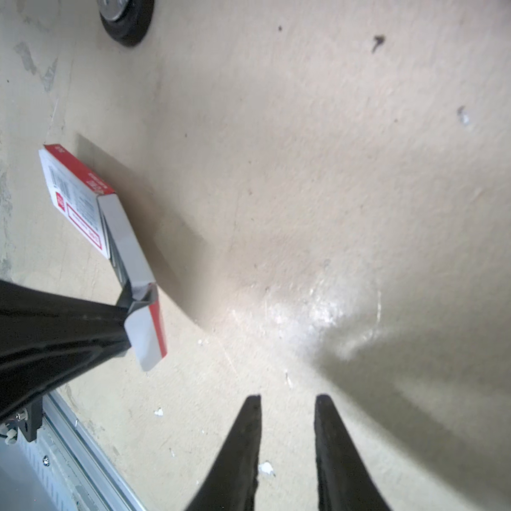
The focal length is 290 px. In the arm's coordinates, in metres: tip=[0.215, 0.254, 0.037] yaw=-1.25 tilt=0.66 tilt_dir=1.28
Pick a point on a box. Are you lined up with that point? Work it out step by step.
Box: pixel (78, 199)
Where the gripper would land, going straight down: (315, 383)
Offset right in the image ≈ -0.136 m
Offset up in the image ≈ 0.070 m
Image right, in the arm's axes = (cos(yaw), sin(yaw)) = (cos(-1.25), sin(-1.25)) = (0.315, -0.949)
Image up, in the arm's axes = (-sin(yaw), cos(yaw)) = (0.949, 0.315)
Move = offset right × image right + offset up × image up = -0.136 × (0.315, -0.949) + 0.070 × (0.949, 0.315) = (0.024, 0.151) m
Goal = tip + move = (0.215, 0.254) + (0.024, 0.151) = (0.239, 0.405) m
Length of the move = √(0.024² + 0.151²) = 0.153 m
Lined up (within 0.02 m)? 0.153 ≥ 0.02, so no
